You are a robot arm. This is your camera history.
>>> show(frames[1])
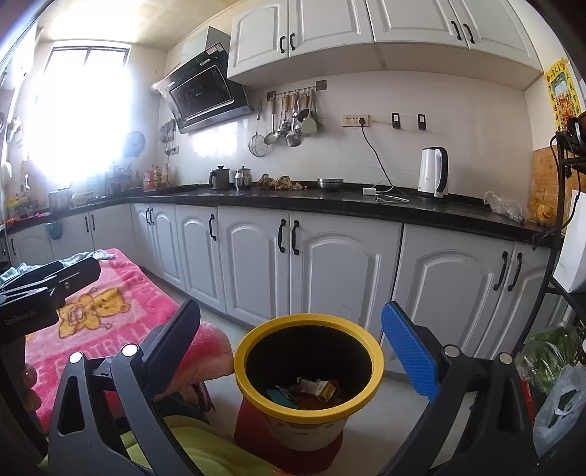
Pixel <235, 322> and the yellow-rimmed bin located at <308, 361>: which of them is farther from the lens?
Pixel <235, 322>
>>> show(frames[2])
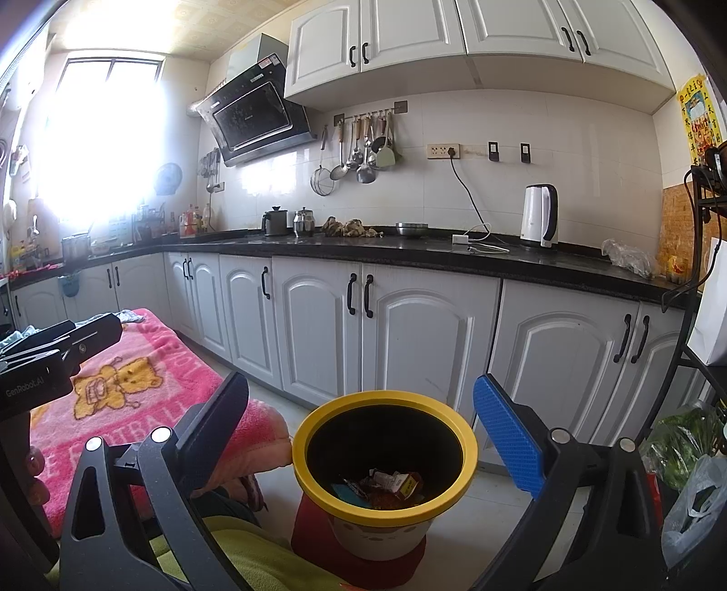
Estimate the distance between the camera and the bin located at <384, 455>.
51cm
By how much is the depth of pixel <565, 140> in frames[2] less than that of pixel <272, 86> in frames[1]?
49cm
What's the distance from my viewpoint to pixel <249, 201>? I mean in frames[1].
87cm
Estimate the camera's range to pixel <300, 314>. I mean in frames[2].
99cm
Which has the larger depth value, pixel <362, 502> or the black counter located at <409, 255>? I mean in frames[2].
The black counter located at <409, 255>
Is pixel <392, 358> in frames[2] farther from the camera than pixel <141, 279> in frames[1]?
Yes
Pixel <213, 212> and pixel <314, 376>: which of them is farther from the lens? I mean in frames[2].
Pixel <213, 212>
